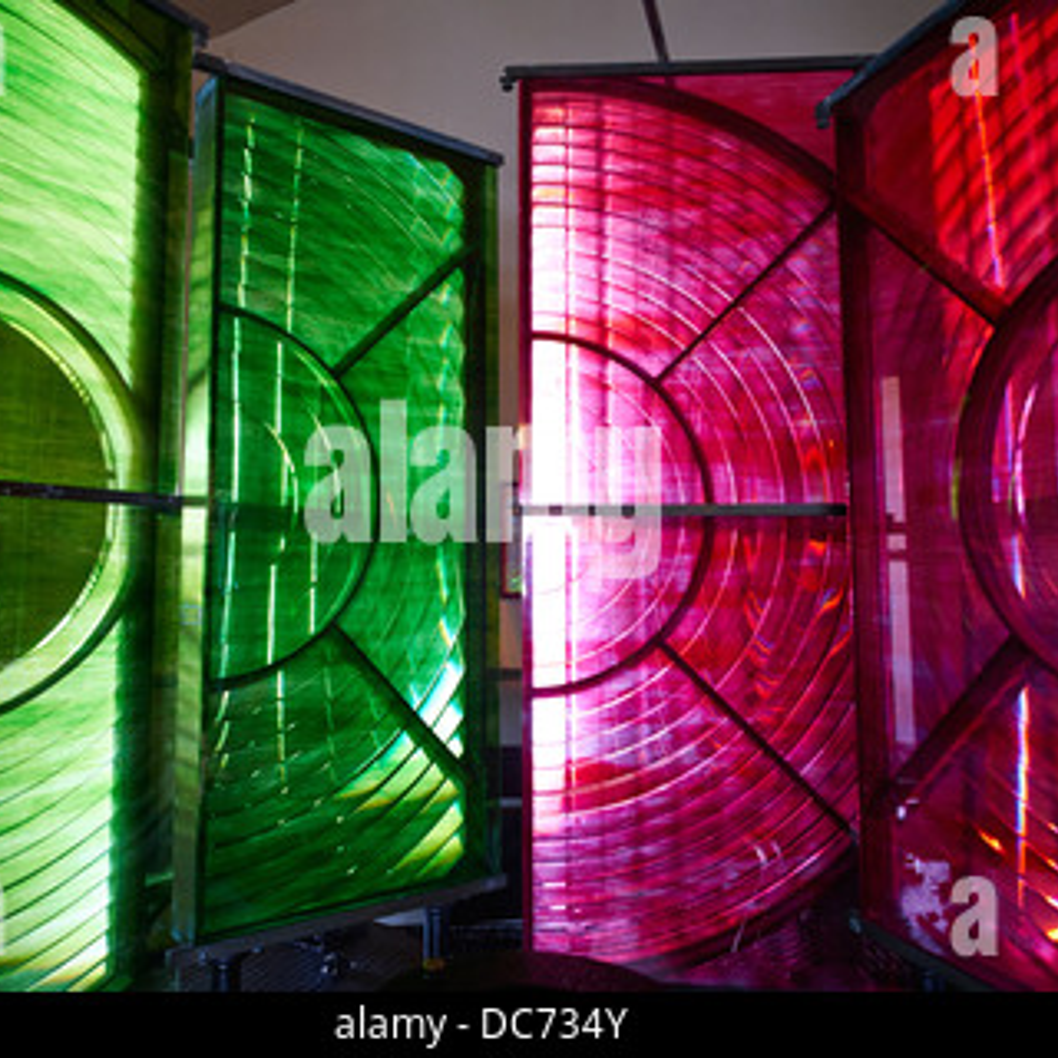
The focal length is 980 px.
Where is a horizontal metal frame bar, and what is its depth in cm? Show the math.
Pixel: (679, 67)
Opposite edges: (500, 77), (867, 61)
Size in the image = sqrt((867 - 500)**2 + (77 - 61)**2) = 367 px
Real size ~ 43.5 cm
Distance = focal length * real size / size in the image = 980 * 43.5 / 367 = 116.2 cm
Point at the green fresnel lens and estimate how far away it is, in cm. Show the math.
Pixel: (295, 600)
Opposite edges: (315, 917), (328, 104)
Size in the image = sqrt((328 - 315)**2 + (917 - 104)**2) = 813 px
Real size ~ 93.7 cm
Distance = focal length * real size / size in the image = 980 * 93.7 / 813 = 112.9 cm
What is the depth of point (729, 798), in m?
1.16
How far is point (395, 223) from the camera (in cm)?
120.2
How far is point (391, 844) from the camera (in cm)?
116.7
